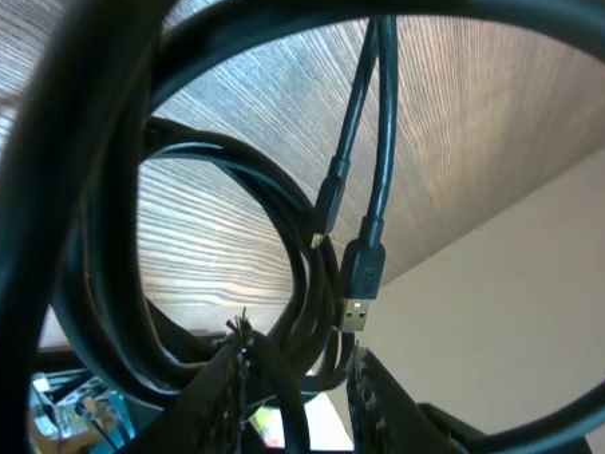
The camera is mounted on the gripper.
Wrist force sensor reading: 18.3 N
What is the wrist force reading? 18.3 N
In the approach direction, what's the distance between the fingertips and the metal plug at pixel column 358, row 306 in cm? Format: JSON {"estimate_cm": 5.8}
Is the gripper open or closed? Open
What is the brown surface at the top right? A wood-grain surface
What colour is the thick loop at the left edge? Black
